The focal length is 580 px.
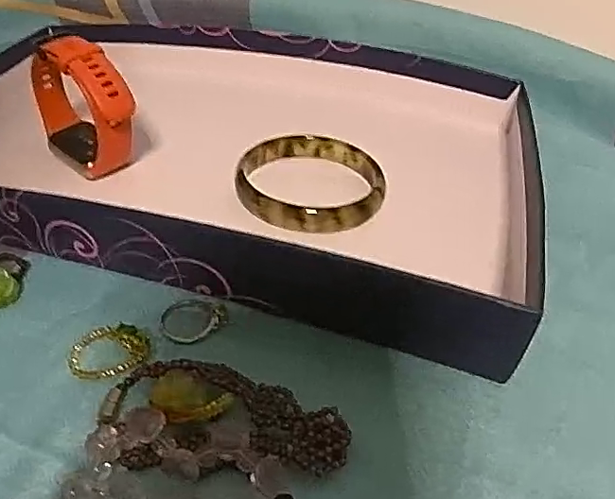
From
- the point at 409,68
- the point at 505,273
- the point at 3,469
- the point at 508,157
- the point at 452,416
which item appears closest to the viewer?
the point at 3,469

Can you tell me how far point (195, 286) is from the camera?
193mm

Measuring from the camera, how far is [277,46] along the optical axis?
1.065 feet

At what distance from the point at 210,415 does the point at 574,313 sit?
0.471 ft

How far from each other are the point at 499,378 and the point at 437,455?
0.04 metres

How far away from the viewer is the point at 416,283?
163 millimetres

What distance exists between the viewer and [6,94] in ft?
1.03

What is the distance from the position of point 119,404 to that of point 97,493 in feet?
0.10

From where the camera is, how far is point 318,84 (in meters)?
0.33

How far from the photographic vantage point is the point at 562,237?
0.791ft

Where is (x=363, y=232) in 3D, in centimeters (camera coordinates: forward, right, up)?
(22.8, 2.2, 0.7)

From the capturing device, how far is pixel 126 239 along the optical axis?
18.7 cm

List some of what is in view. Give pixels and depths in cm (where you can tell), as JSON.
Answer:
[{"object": "green charm", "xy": [0, 284], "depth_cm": 18.5}, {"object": "dark bead necklace", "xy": [263, 423]}, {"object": "mottled bangle", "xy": [309, 182]}, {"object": "dark blue box", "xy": [330, 284], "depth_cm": 17.4}, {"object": "orange watch", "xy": [84, 106]}]

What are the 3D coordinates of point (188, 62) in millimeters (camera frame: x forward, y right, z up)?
(341, -66, 117)

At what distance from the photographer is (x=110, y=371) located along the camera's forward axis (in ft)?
0.54

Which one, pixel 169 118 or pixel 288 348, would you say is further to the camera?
pixel 169 118

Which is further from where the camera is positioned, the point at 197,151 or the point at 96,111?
the point at 197,151

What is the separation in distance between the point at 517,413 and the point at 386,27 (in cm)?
27.5
